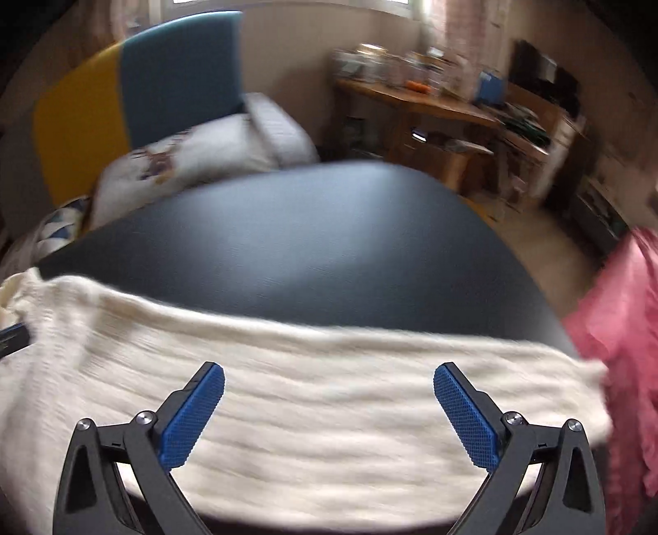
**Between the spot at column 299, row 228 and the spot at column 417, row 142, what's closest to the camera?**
the spot at column 299, row 228

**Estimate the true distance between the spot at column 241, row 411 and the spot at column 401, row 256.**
6.7 inches

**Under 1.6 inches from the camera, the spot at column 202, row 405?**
no

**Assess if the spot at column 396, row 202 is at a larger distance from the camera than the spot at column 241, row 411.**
yes

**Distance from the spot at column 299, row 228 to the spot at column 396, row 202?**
4.4 inches

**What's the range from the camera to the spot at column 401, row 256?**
8.2 inches

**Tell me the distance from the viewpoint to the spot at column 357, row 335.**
6.3 inches

